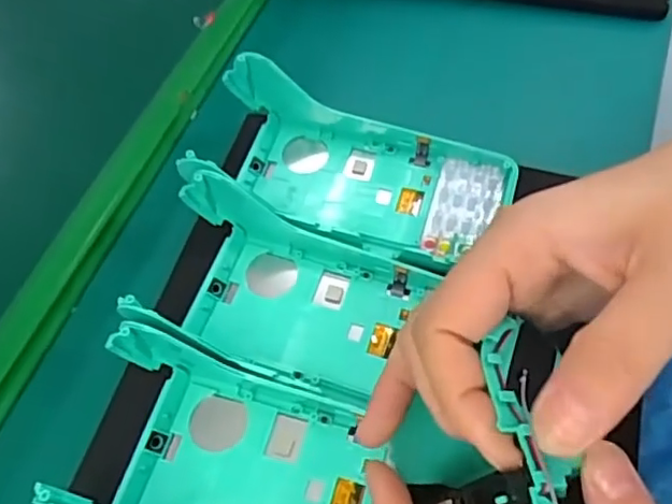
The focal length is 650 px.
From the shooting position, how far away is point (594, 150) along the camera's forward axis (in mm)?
473

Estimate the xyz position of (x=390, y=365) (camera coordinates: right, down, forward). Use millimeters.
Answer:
(20, 42, 240)

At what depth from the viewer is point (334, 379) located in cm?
31.7

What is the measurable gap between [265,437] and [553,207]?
18.1 centimetres

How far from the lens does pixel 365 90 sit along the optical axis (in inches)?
19.33

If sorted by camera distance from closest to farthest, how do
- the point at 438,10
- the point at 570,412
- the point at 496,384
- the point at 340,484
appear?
the point at 570,412 → the point at 496,384 → the point at 340,484 → the point at 438,10

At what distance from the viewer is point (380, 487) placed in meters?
0.220

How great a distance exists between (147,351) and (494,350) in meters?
0.174

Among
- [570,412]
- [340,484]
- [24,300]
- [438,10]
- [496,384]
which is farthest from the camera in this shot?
[438,10]

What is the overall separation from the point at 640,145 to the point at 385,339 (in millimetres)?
269

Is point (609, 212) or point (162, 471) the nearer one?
point (609, 212)

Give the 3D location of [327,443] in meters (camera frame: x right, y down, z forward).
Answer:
(-0.004, 0.088, 0.305)

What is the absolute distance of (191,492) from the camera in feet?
0.992

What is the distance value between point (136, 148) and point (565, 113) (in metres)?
0.305

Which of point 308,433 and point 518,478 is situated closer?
point 518,478

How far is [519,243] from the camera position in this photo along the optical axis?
19.5 centimetres

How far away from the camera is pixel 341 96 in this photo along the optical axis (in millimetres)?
492

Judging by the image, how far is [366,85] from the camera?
19.25 inches

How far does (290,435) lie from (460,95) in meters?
0.293

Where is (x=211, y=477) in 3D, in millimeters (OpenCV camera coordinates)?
(-57, 103, 305)

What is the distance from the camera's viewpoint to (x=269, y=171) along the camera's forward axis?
37.9 cm

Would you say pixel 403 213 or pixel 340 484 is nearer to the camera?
pixel 340 484

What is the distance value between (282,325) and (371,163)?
0.108 meters
